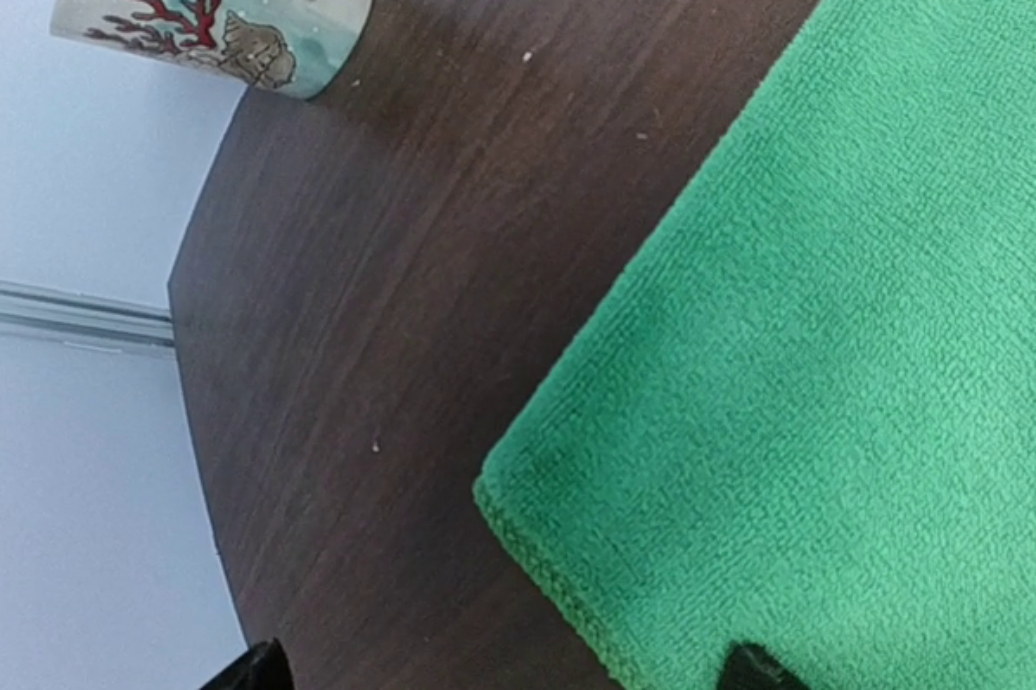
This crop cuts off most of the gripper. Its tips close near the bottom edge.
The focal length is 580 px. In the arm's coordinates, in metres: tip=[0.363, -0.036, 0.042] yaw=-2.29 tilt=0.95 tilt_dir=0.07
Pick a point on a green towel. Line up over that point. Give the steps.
Green towel: pixel (775, 452)
Spot straight below the gripper: (588, 655)
Gap right in the image ≈ 0.039 m
Gap up in the image ≈ 0.040 m
Image right, in the arm's axes = (cos(yaw), sin(yaw)) = (cos(-2.29), sin(-2.29)) = (-0.659, -0.752)
Image up, in the arm's axes = (-sin(yaw), cos(yaw)) = (0.752, -0.659)
Move = gap right × image right + gap up × image up = 0.039 × (-0.659, -0.752) + 0.040 × (0.752, -0.659) = (0.004, -0.056) m
New position = tip + move = (0.363, -0.036) + (0.004, -0.056) = (0.367, -0.092) m
Length of the move = √(0.004² + (-0.056)²) = 0.056 m
Lined up to begin with (within 0.02 m)? 0.056 ≥ 0.02, so no
